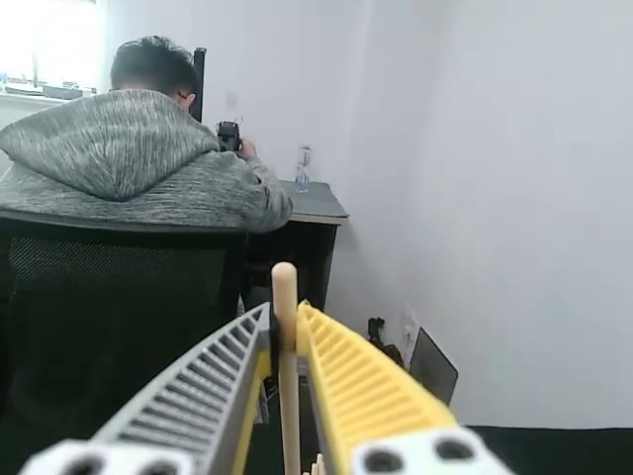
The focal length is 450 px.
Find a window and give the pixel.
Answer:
(45,39)

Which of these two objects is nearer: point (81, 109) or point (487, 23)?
point (81, 109)

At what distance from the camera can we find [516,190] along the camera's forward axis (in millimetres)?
1082

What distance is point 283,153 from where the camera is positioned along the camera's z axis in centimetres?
188.9

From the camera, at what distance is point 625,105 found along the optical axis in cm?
81.0

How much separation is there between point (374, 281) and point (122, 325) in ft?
4.08

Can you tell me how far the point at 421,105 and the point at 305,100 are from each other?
48.0 centimetres

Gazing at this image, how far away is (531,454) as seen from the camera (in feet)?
1.97

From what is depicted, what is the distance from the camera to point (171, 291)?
67.4 cm

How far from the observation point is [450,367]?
132.9cm

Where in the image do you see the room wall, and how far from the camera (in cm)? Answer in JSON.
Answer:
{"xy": [515, 198], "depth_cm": 108.5}

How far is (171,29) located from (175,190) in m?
1.33

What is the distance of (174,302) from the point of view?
68.2 cm

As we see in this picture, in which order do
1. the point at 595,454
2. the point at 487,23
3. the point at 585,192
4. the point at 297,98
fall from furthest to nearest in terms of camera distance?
the point at 297,98 > the point at 487,23 > the point at 585,192 > the point at 595,454

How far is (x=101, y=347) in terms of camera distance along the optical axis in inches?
27.12

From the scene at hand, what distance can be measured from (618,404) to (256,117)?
1509mm

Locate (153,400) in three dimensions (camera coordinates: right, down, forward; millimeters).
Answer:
(-30, 33, 89)

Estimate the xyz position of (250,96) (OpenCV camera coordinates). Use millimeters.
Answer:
(-223, -547, 1821)

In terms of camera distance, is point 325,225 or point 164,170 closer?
point 164,170
